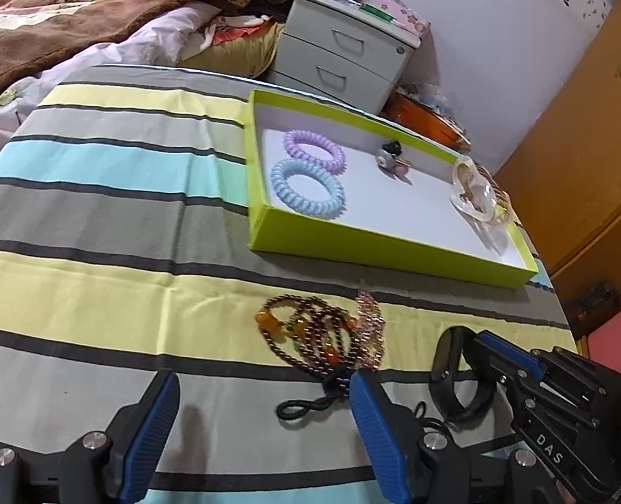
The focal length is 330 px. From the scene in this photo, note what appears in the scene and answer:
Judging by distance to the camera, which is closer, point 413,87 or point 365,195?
point 365,195

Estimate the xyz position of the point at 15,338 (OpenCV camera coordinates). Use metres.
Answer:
(-0.132, 0.036, 0.102)

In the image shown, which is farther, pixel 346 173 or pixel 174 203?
pixel 346 173

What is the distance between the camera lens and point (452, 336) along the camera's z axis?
0.193 metres

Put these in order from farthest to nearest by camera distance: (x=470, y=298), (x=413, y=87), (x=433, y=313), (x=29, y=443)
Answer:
1. (x=413, y=87)
2. (x=470, y=298)
3. (x=433, y=313)
4. (x=29, y=443)

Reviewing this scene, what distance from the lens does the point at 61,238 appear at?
14.1cm

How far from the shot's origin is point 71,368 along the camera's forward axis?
0.357 ft

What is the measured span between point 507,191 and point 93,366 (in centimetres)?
145.8

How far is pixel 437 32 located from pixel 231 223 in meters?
1.414

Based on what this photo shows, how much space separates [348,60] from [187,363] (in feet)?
3.354

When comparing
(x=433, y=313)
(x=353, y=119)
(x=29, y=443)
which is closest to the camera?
(x=29, y=443)

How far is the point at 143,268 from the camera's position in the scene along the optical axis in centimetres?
15.2

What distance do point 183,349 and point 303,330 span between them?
6.2 cm

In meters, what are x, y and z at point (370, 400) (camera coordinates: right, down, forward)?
(0.021, 0.047, 0.099)

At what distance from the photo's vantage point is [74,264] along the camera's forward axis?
0.137 meters

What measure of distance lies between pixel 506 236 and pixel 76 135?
16.12 inches

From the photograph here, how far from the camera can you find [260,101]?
0.857 feet

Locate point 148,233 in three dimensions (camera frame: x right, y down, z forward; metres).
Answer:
(-0.088, -0.012, 0.167)

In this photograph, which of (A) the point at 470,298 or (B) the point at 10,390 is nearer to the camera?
(B) the point at 10,390

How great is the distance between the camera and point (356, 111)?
379 mm

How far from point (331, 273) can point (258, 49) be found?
36.79 inches

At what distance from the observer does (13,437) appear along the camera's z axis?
0.078m

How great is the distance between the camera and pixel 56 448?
8.6cm
